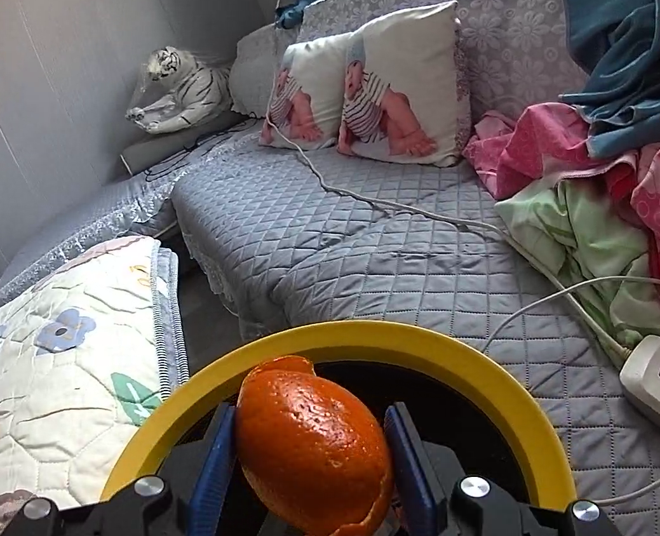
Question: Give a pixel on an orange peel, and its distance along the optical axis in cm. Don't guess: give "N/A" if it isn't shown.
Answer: (x=314, y=446), 9.5 cm

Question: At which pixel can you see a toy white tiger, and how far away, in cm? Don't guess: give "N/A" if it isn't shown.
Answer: (x=181, y=90), 187.5 cm

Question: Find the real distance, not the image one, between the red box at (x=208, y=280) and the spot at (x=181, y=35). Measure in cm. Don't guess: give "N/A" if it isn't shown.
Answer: N/A

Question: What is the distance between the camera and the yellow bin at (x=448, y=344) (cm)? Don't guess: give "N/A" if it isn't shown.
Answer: 21.6

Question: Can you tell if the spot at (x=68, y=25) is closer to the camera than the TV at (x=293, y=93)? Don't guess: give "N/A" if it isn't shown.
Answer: N/A

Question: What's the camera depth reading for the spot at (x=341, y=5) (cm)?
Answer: 110.9

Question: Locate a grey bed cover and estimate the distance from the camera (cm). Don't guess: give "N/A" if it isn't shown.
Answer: (x=346, y=268), 49.7 cm

